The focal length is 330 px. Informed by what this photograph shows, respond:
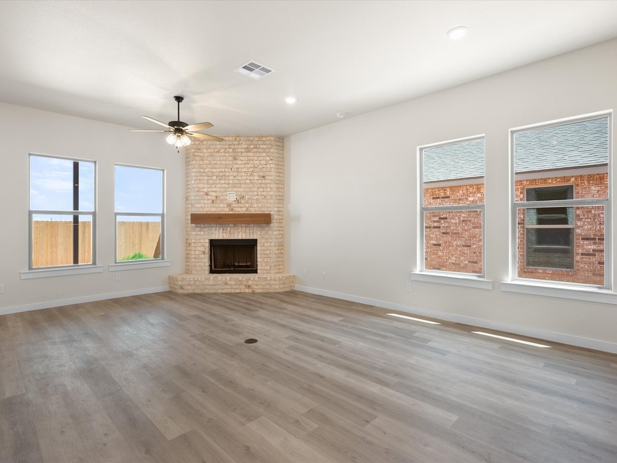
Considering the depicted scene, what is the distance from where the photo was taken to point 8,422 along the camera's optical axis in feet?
6.92

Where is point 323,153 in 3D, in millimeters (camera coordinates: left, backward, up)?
(-273, -5993, 1432)

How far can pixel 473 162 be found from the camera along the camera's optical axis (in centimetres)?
420

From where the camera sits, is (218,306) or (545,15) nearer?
(545,15)

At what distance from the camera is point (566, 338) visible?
3388mm

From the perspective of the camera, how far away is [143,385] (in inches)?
102

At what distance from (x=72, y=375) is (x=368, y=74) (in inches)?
168

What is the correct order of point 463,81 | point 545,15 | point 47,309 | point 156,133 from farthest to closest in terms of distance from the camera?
point 156,133, point 47,309, point 463,81, point 545,15

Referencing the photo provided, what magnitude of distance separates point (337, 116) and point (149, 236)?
13.8 feet

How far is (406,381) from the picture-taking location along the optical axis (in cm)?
261

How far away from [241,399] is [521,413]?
6.26 ft

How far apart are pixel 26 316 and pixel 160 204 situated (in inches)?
108

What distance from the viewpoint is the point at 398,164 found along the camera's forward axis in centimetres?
485

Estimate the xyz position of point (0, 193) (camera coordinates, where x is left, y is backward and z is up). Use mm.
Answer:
(4478, -4803, 560)

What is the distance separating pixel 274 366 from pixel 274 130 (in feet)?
14.9

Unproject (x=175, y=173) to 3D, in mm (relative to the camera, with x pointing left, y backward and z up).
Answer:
(2674, -6599, 1176)

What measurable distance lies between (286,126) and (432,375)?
15.4 feet

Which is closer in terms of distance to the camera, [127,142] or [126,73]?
[126,73]

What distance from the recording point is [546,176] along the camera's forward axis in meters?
3.62

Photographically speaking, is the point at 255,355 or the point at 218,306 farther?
the point at 218,306

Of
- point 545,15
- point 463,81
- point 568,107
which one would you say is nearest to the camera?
point 545,15

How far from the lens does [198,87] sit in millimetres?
4234

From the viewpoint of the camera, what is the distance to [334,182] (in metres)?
5.79
